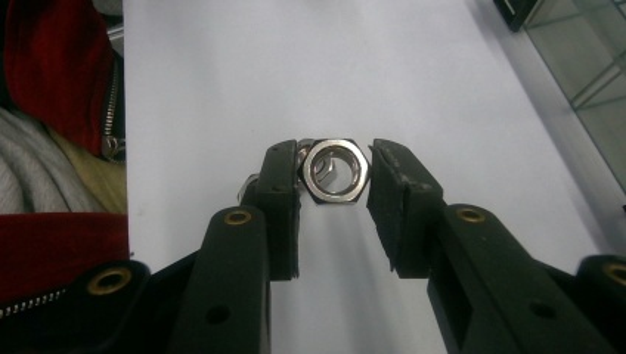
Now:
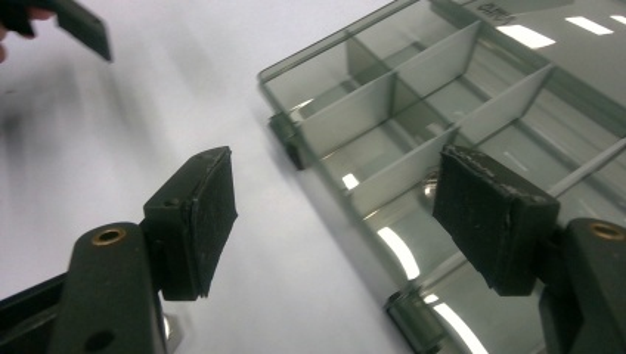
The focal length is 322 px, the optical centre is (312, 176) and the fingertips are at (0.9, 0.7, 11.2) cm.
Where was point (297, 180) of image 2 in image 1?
[501, 43]
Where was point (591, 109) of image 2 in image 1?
out of view
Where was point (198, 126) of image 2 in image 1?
out of view
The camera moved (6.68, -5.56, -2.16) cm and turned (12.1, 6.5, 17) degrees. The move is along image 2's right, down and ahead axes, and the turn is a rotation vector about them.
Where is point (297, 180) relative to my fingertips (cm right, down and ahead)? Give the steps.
Match in image 1: (501, 43)
Lens distortion: small
Corrected for the turn = (501, 43) rotated by (-12.1, -6.5, -17) degrees = (412, 83)
Parallax in x = 412 - 297 = 115 px
Pixels from centre = 412 - 312 = 100 px
Depth = (focal length * move right - pixels from centre * move ahead) / parallax = (322 * 6.68 - 100 * (-2.16)) / 115 = (2150.96 - (-216)) / 115 = 2366.96 / 115 = 20.6 cm
Right of the camera = (x - centre x) * depth / focal length = (297 - 312) * 20.6 / 322 = -1.0 cm
Down from the camera = (y - centre y) * depth / focal length = (180 - 176) * 20.6 / 322 = 0.3 cm
From the fingertips = (right, down, depth) - fingertips = (-1.0, 0.3, 20.6) - (0.9, 0.7, 11.2) = (-1.9, -0.4, 9.4) cm
Between the fingers? no
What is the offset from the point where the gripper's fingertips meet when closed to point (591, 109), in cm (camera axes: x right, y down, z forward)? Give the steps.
Match in image 1: out of view, so can't triangulate
Depth by eye ~ 16.0 cm
Right of the camera ~ 14.0 cm
Down from the camera ~ -3.4 cm
From the fingertips = (right, down, depth) - fingertips = (14.0, -3.4, 16.0) - (0.9, 0.7, 11.2) = (13.1, -4.1, 4.8) cm
Between the fingers? no
